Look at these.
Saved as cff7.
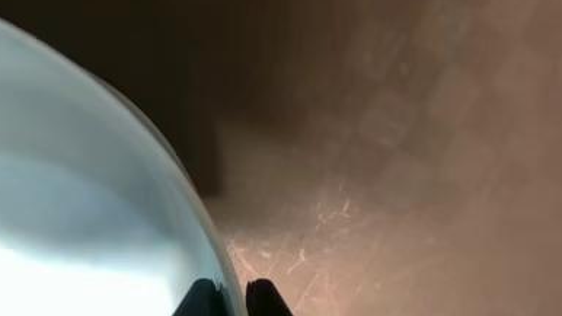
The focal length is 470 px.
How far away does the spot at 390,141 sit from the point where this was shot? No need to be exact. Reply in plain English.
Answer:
About 5 inches from the camera.
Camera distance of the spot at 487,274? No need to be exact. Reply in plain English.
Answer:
Estimated at 5 inches.
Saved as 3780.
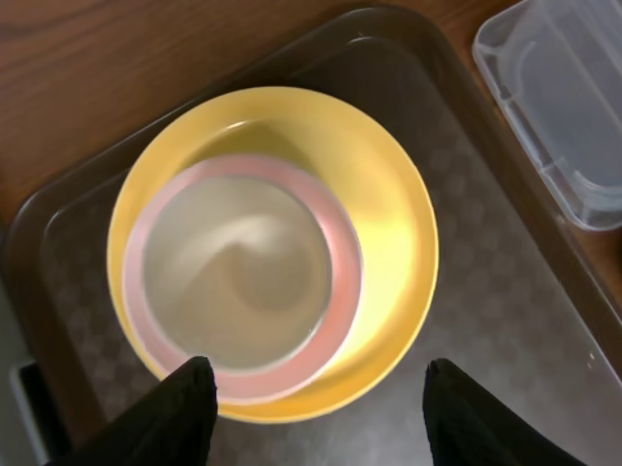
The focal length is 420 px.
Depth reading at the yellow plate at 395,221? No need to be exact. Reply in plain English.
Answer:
That's 9 inches.
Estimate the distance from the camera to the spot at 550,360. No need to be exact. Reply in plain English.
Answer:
It's roughly 9 inches from the lens.
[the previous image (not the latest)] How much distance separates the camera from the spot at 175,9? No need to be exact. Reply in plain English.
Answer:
4 inches.
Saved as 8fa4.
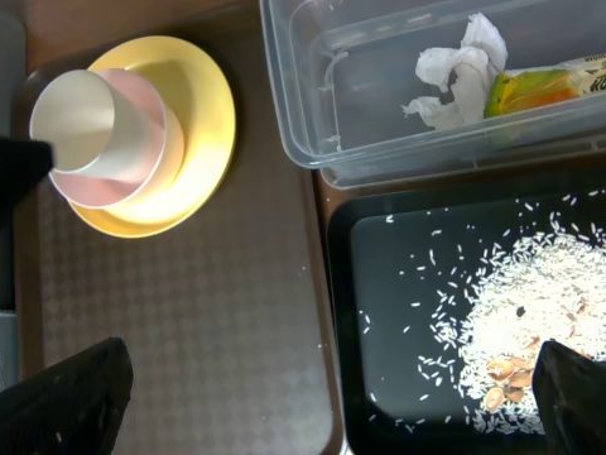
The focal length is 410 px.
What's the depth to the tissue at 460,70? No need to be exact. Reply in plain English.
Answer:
The tissue at 460,70 sits about 11 inches away.
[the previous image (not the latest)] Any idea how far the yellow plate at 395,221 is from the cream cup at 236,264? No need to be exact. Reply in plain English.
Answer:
4 inches or so.
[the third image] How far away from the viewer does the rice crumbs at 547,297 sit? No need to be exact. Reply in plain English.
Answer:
11 inches, roughly.
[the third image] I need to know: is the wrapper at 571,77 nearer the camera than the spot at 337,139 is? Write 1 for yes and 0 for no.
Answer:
1
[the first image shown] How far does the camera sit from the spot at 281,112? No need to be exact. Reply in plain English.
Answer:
4 inches from the camera.
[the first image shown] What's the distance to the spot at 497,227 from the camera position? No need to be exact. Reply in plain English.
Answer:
Roughly 5 inches from the viewpoint.
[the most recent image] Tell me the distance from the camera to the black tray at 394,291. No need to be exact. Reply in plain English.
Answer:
Maybe 12 inches.
